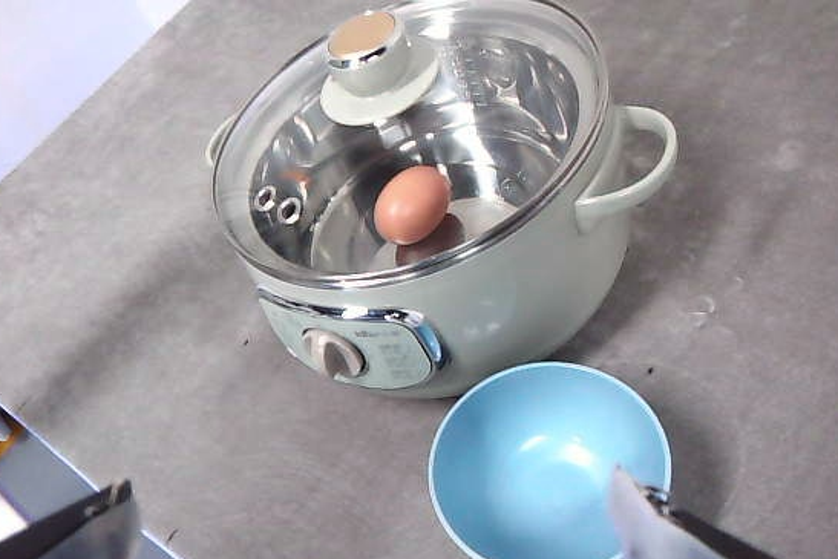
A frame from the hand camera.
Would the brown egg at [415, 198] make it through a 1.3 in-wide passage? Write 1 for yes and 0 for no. 0
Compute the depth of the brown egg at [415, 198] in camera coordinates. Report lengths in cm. Approx. 44.0 cm.
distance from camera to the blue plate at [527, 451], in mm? Approx. 404 mm.
